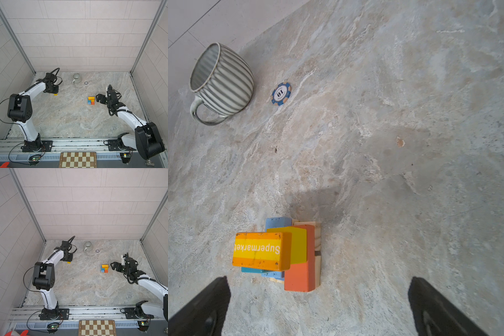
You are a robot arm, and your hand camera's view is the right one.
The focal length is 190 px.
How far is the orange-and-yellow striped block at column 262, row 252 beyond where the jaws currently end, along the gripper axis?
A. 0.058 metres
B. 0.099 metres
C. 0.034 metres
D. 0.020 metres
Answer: A
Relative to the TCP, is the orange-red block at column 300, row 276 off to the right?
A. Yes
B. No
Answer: B
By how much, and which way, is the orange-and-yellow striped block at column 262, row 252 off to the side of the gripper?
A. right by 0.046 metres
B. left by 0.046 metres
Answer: B
